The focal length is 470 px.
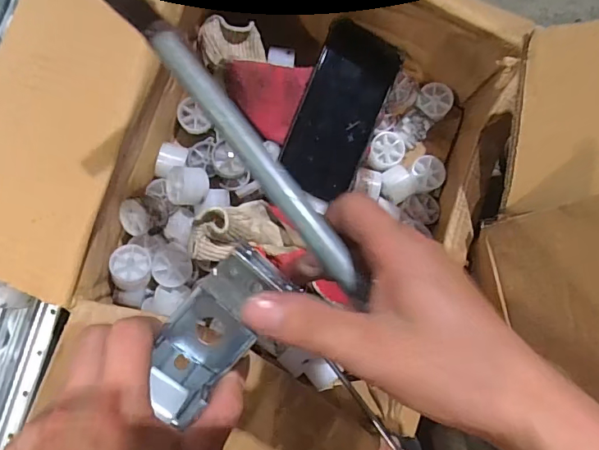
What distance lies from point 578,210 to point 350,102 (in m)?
0.226

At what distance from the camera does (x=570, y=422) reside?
0.180 m

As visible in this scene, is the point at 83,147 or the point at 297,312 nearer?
the point at 297,312

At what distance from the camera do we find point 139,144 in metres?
0.409

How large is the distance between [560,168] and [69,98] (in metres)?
0.365

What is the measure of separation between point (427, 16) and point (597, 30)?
13.7 centimetres

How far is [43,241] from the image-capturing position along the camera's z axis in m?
0.339

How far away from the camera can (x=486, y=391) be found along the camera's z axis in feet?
0.605

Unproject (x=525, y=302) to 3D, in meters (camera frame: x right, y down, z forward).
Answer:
(0.161, 0.055, 0.335)

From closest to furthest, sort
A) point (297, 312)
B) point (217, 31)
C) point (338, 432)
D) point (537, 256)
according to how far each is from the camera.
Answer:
point (297, 312) → point (537, 256) → point (338, 432) → point (217, 31)

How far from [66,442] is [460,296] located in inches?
7.28

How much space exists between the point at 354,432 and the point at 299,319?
20.1 cm

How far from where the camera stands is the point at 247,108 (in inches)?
16.82

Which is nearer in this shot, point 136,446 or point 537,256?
point 136,446

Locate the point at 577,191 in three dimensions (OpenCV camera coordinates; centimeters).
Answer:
(20.9, -2.5, 35.5)

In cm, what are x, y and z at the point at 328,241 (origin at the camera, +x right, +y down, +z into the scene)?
(1.5, 0.9, 24.2)

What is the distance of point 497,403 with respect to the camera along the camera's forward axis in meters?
0.184

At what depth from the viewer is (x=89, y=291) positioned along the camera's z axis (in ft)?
1.190

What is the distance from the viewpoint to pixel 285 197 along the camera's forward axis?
24.6 centimetres

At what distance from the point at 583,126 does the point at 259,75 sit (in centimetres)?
26.1

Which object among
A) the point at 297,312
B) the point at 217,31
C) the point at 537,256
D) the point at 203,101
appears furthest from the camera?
the point at 217,31

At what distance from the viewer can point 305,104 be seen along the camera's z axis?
445 millimetres
